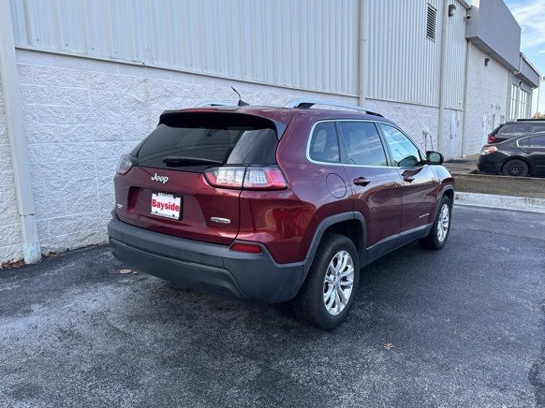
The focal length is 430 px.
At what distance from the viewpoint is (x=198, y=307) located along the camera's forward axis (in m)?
3.82

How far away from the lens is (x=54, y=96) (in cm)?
507

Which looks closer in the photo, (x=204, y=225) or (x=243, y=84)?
(x=204, y=225)

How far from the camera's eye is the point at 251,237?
2.82 metres

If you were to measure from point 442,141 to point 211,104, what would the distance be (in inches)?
617

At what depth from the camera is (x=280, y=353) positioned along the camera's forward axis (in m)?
3.12

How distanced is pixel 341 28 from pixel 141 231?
8.44 metres

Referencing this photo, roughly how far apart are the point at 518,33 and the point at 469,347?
98.4 feet

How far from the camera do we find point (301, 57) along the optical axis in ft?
28.5

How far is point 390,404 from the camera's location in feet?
8.41

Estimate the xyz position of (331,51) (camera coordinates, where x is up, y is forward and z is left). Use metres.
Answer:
(3.48, 9.66, -1.33)

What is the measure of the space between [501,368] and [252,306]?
6.56 feet

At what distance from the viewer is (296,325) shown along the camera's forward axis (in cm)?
353

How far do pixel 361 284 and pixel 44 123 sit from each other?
408cm

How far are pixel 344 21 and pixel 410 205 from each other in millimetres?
7016

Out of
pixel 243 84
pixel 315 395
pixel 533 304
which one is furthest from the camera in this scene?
pixel 243 84

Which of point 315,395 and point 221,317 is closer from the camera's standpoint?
point 315,395

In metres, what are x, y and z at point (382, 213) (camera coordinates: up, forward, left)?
(-0.09, 4.00, -1.03)

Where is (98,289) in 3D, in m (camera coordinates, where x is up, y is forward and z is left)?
(-0.85, 4.25, 1.73)

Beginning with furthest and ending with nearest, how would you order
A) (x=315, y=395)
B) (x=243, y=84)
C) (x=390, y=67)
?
(x=390, y=67)
(x=243, y=84)
(x=315, y=395)

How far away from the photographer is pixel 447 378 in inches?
111

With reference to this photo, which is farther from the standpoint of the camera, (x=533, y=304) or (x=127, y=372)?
(x=533, y=304)

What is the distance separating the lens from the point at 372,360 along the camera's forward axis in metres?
3.03
